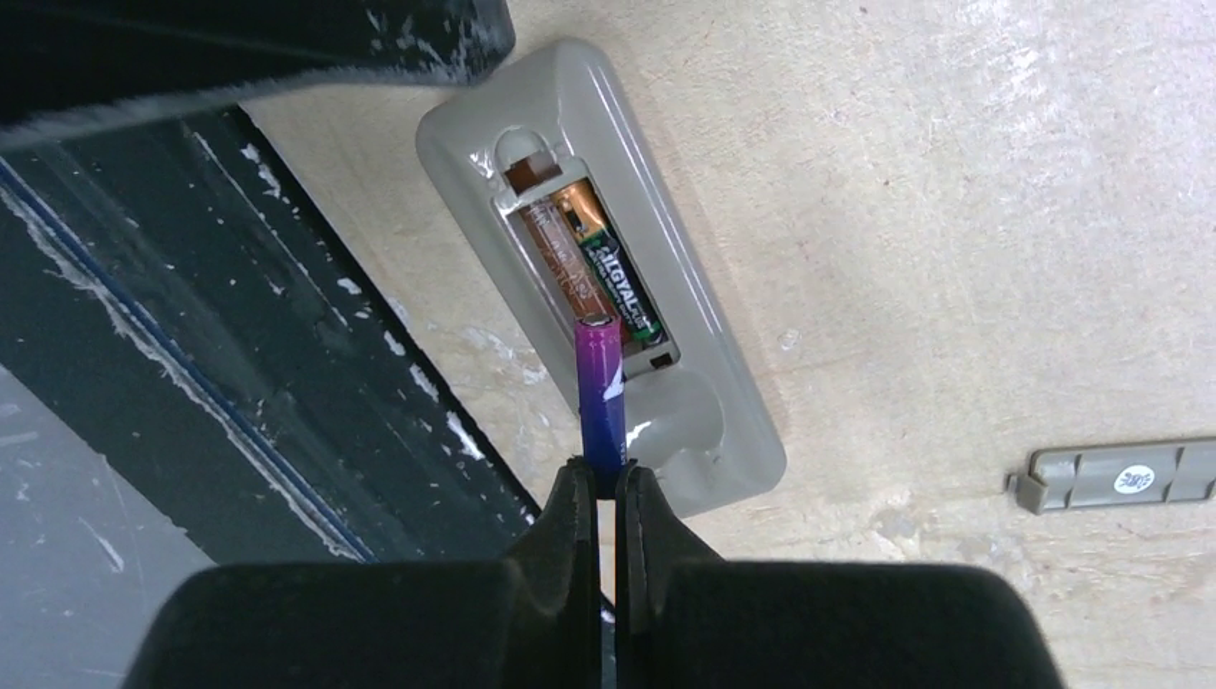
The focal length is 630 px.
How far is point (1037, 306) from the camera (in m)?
0.169
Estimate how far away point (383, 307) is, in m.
0.178
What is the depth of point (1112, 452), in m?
0.187
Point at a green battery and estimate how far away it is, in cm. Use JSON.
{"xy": [575, 201], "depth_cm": 14.2}
